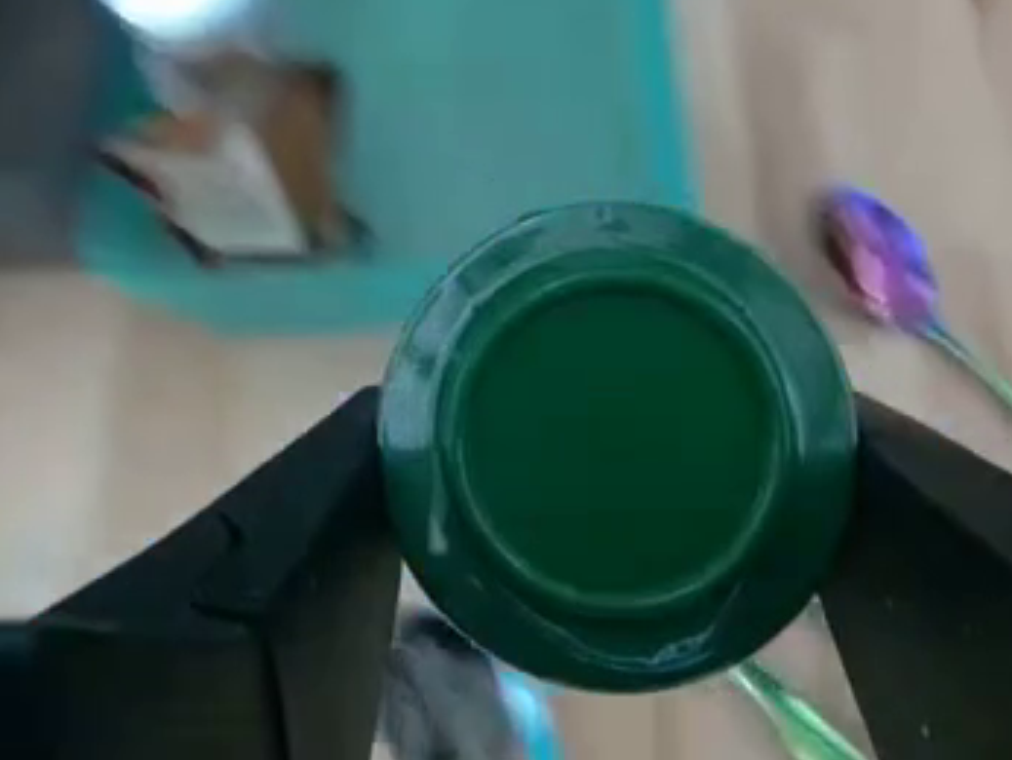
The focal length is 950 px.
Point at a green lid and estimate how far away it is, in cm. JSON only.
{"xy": [621, 434], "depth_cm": 8.1}
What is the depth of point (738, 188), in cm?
34.6
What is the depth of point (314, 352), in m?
0.334
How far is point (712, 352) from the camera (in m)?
0.082
